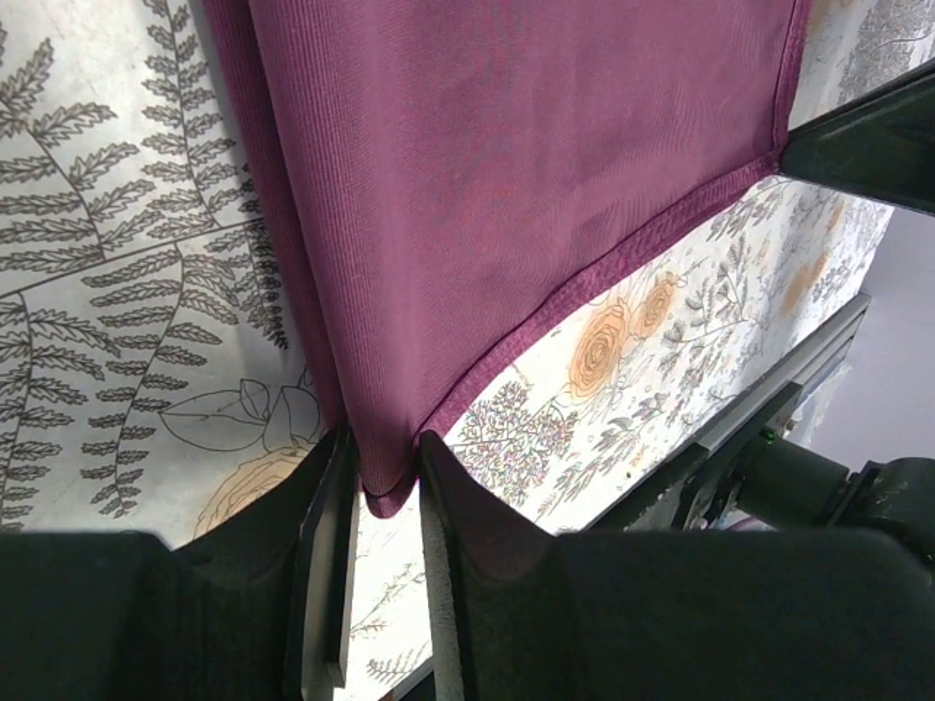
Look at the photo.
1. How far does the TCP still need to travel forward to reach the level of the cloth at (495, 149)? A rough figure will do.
5 centimeters
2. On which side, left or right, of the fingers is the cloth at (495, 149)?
Right
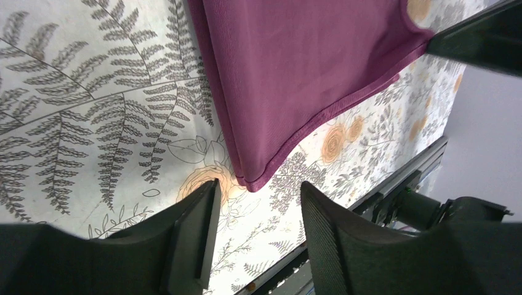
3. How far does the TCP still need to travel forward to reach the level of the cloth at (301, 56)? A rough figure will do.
9 centimeters
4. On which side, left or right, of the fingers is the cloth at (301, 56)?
Right
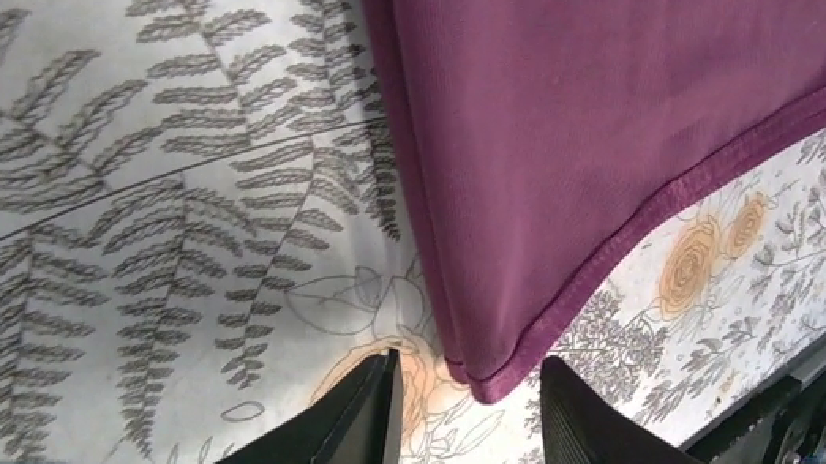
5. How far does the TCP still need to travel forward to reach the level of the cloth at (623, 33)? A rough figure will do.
8 centimeters
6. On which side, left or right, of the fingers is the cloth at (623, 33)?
Right
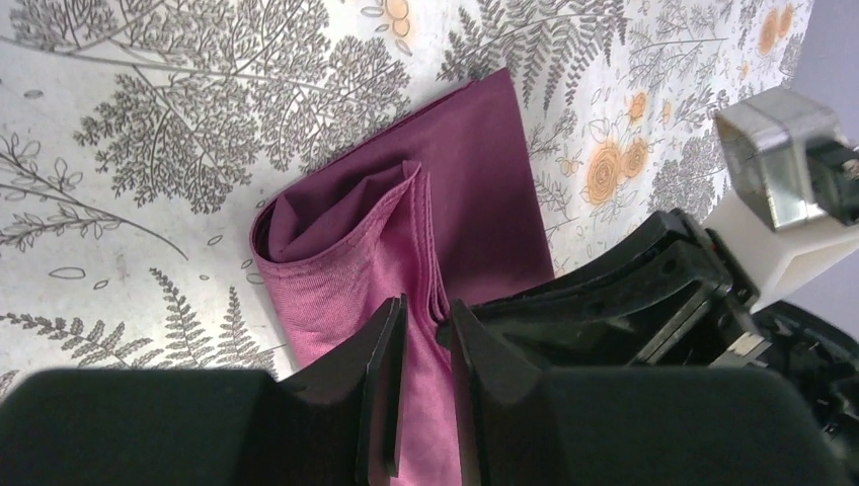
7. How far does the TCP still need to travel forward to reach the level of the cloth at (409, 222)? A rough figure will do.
5 centimeters
